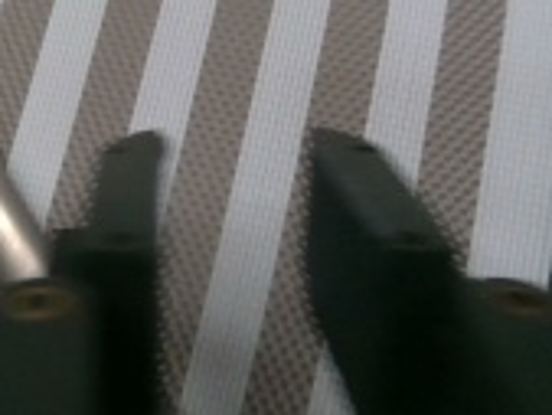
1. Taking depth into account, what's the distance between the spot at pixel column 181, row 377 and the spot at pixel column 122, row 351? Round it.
6 cm.
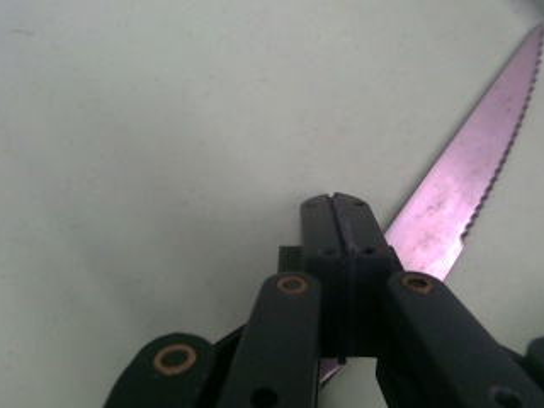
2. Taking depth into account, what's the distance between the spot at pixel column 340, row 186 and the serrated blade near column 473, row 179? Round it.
4 cm.
